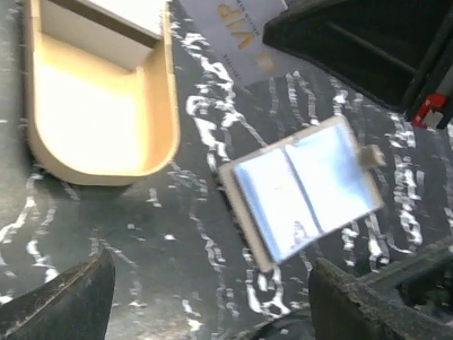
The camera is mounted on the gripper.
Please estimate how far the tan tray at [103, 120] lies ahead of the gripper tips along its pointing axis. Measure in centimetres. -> 19.5 centimetres
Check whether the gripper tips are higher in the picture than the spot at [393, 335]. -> yes
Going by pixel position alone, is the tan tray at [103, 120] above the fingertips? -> yes
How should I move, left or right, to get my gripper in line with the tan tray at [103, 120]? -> left
